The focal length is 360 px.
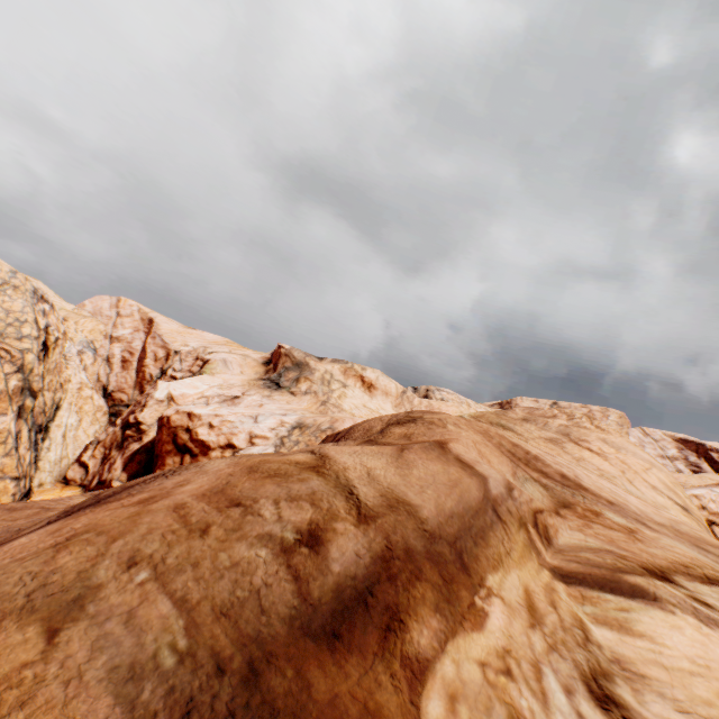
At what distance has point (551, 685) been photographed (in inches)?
105

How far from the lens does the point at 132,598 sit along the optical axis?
96.0 inches

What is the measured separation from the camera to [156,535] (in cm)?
300

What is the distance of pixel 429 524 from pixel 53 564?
3.00 m

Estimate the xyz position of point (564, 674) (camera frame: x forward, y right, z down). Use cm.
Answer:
(280, 160, 245)

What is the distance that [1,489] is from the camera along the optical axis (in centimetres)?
2292

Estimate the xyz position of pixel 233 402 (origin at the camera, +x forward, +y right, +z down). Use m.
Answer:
(32.12, -11.29, 3.87)

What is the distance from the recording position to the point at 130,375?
126 feet

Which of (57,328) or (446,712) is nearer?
(446,712)

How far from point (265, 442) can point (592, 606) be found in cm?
2244

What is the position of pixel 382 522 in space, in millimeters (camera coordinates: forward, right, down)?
(3332, 213, 1515)

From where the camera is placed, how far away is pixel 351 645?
2.54 metres

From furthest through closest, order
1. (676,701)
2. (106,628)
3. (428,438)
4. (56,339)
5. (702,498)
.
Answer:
1. (702,498)
2. (56,339)
3. (428,438)
4. (676,701)
5. (106,628)

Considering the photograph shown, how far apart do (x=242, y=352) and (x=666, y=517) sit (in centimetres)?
4030

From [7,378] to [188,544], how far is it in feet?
97.9

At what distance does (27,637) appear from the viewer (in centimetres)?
199

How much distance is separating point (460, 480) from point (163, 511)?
10.4ft

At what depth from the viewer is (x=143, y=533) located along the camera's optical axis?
9.82ft

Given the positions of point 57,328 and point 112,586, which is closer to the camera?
point 112,586

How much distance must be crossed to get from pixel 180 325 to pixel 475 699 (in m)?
48.5

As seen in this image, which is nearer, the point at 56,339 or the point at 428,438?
the point at 428,438

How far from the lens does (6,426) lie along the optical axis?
2303 cm

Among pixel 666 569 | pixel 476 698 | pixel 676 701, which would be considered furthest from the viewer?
pixel 666 569
